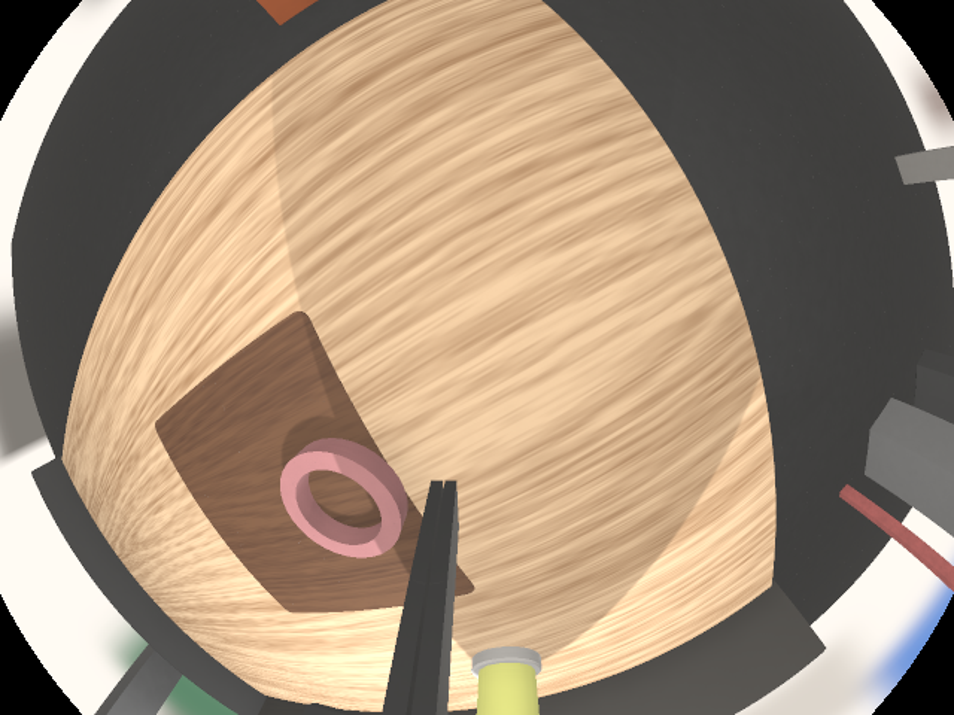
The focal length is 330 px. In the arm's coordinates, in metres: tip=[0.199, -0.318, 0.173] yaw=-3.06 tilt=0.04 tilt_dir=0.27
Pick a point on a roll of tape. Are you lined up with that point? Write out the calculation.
Roll of tape: pixel (361, 471)
Where the gripper would land: (470, 384)
Offset right in the image ≈ -0.077 m
Offset up in the image ≈ -0.059 m
Image right, in the arm's axes = (cos(yaw), sin(yaw)) = (cos(-3.06), sin(-3.06)) = (-0.997, -0.082)
Image up, in the arm's axes = (-sin(yaw), cos(yaw)) = (0.082, -0.997)
Move = offset right · image right + offset up · image up = -0.077 · (-0.997, -0.082) + (-0.059) · (0.082, -0.997) = (0.072, 0.065) m
New position = tip + move = (0.199, -0.318) + (0.072, 0.065) = (0.271, -0.253) m
Distance to move = √(0.072² + 0.065²) = 0.097 m
Lined up (within 0.02 m)? 0.097 ≥ 0.02, so no
